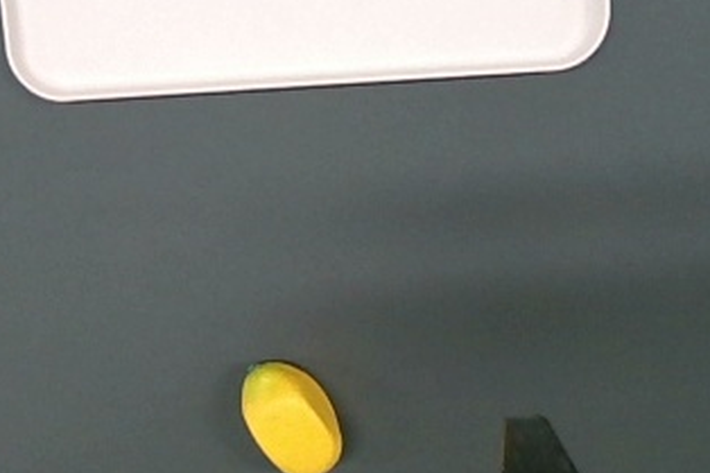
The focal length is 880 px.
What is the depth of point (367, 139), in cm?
56.9
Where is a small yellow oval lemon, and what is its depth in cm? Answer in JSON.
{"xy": [292, 419], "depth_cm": 55.8}
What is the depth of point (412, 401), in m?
0.60
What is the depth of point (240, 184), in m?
0.57
